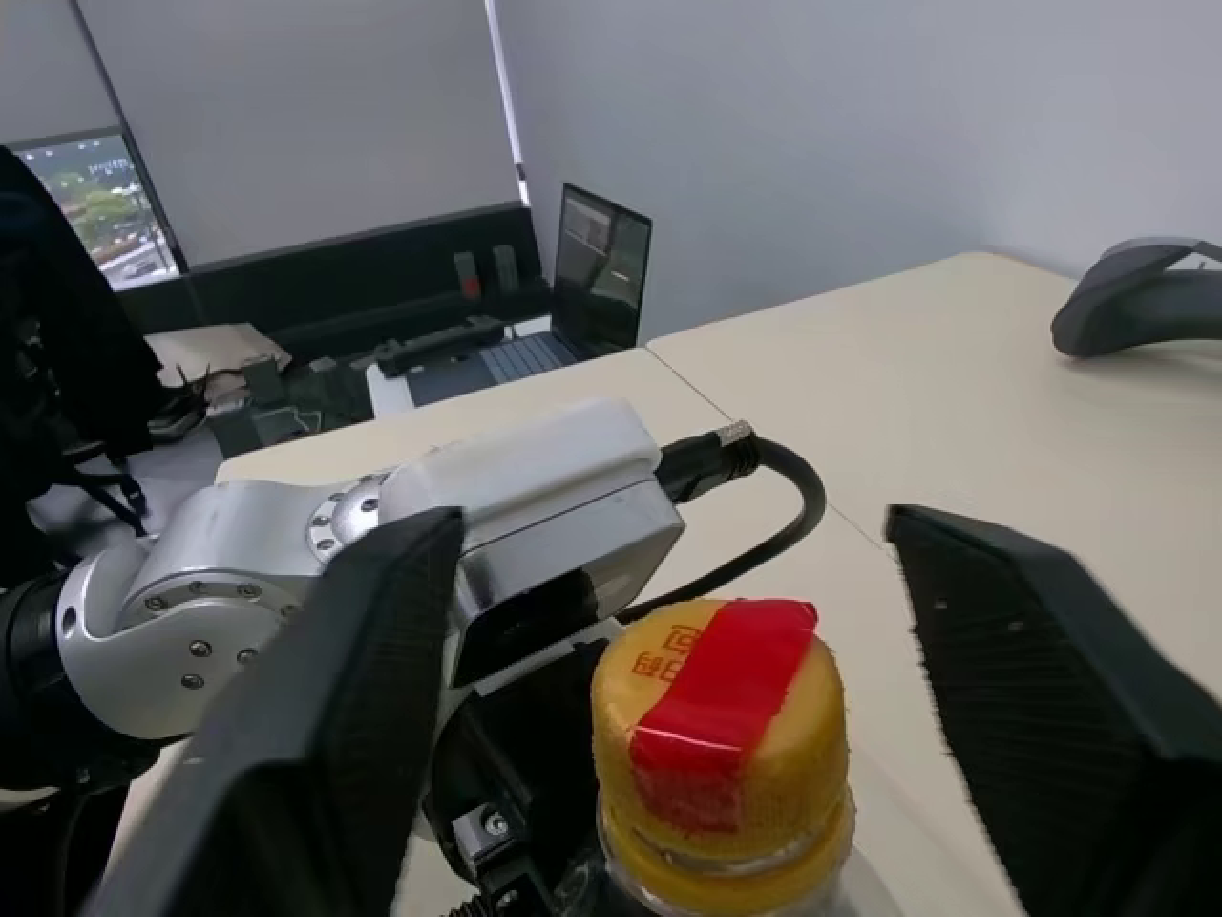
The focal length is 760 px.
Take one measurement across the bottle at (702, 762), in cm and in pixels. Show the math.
True size ≈ 2.9 cm
Edge pixels: (597, 768), (847, 755)
Apparent size = sqrt((847 - 597)^2 + (768 - 755)^2) = 250 px
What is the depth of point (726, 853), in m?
0.082
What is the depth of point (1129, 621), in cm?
6.8
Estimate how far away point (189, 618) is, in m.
0.194
